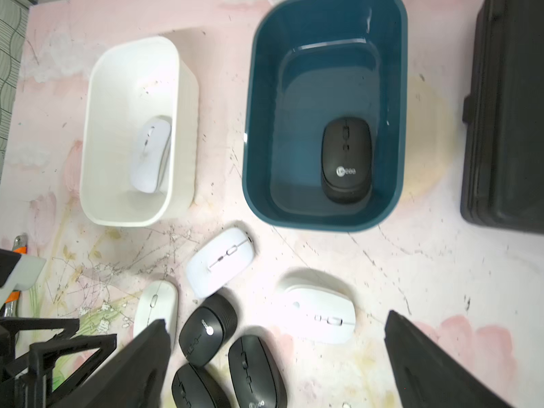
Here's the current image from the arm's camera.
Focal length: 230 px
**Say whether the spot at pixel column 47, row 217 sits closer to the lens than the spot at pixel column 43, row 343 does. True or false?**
false

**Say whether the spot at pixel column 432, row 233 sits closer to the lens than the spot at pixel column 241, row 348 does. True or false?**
true

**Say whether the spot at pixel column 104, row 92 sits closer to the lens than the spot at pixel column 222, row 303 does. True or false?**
false

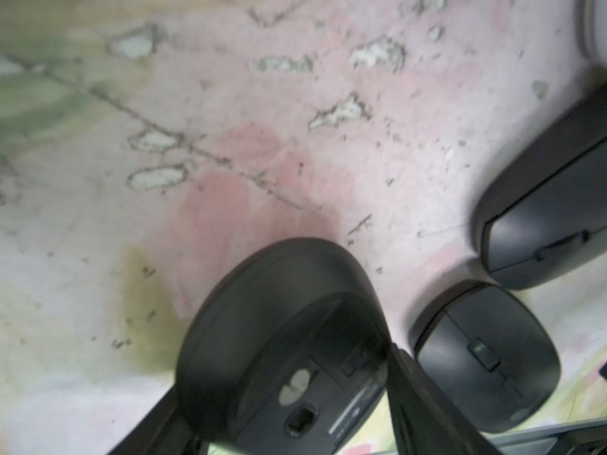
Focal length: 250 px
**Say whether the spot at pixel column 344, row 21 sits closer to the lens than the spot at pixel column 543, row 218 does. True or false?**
true

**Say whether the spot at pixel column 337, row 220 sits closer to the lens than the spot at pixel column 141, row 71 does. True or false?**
false

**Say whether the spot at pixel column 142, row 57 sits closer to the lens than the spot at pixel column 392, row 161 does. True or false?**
true

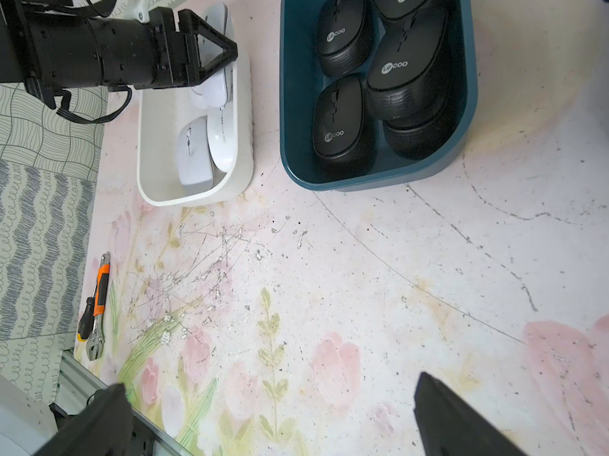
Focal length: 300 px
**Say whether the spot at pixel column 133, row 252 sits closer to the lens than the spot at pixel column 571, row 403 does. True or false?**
false

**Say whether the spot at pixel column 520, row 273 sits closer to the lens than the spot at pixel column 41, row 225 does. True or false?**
true

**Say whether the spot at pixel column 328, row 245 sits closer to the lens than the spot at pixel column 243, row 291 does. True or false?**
true

